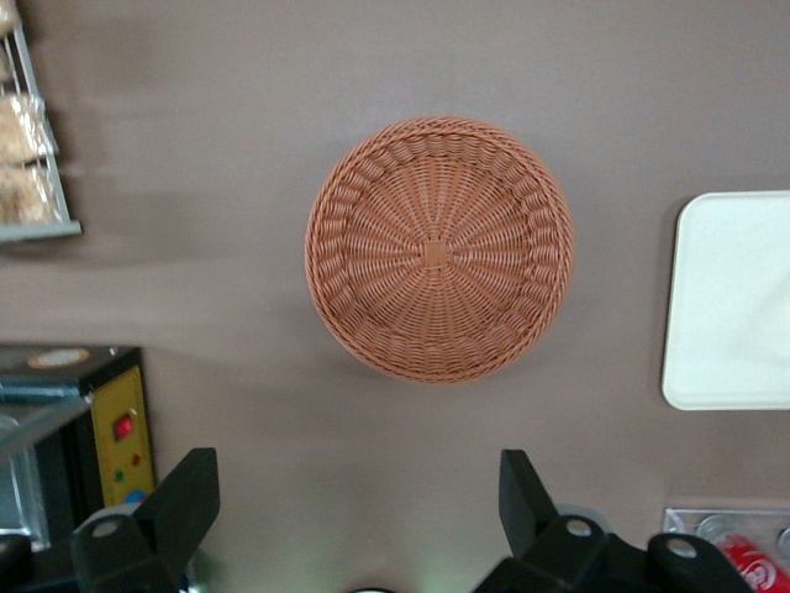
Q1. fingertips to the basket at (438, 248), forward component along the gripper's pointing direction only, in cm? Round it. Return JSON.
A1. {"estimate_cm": 41}

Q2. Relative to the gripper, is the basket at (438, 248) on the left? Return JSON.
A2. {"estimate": false}

